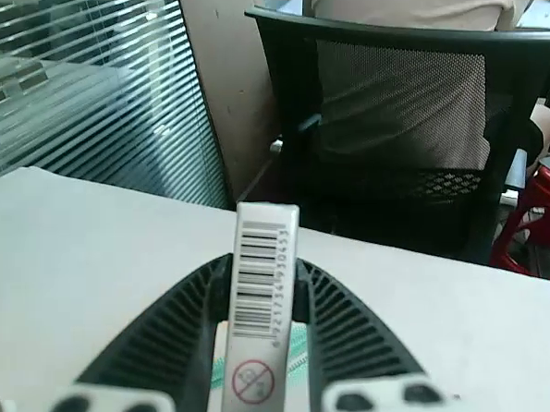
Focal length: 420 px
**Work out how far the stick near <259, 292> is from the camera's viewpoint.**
I'd estimate 120 mm.

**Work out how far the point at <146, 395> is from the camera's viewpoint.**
I'd estimate 74 mm.

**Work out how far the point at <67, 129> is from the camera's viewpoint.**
I'd estimate 995 mm.

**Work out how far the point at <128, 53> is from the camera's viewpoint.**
I'd estimate 1106 mm.

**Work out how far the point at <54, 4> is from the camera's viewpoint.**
I'd estimate 895 mm.

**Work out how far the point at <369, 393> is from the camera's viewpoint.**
I'd estimate 76 mm.

